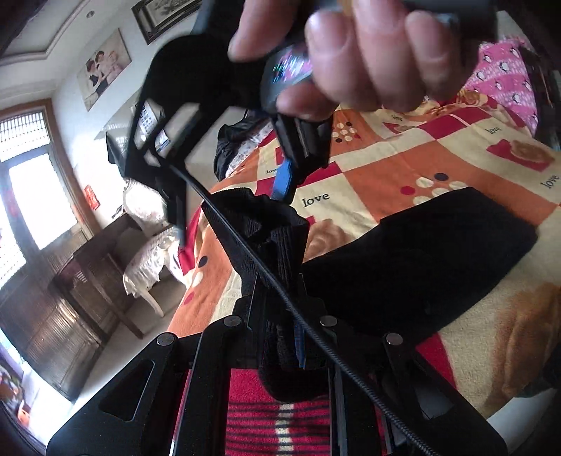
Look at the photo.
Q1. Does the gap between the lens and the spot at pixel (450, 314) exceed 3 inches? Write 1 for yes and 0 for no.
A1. 1

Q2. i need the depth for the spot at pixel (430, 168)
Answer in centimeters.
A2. Roughly 33.7 centimeters

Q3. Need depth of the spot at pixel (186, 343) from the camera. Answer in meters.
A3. Roughly 0.072 meters

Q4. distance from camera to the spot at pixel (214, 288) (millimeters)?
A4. Roughly 364 millimeters

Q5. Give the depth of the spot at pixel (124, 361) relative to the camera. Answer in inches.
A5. Roughly 40.1 inches

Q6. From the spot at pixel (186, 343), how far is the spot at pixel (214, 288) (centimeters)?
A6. Roughly 30.9 centimeters

